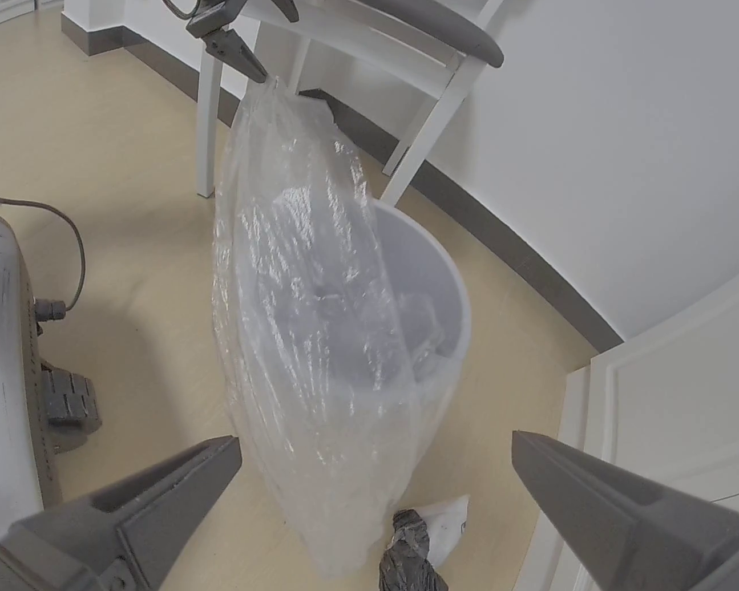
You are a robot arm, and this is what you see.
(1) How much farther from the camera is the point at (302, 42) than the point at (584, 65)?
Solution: about 12.9 centimetres
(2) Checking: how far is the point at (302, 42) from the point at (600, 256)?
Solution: about 93.2 centimetres
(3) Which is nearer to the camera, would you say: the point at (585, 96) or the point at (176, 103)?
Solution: the point at (585, 96)
